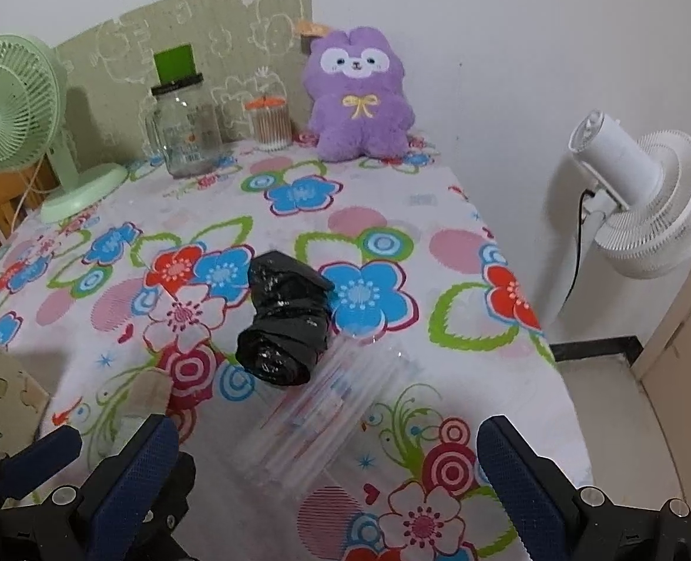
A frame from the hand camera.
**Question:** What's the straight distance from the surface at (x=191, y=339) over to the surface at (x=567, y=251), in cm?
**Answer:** approx. 82 centimeters

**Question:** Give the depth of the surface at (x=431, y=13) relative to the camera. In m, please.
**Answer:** approx. 0.44 meters

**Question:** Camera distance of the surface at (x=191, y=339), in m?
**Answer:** approx. 0.23 meters

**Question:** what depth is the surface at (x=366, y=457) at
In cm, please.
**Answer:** approx. 17 centimeters

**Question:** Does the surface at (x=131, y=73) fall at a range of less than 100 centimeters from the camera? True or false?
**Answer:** true

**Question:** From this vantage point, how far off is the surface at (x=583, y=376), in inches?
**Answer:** approx. 39 inches

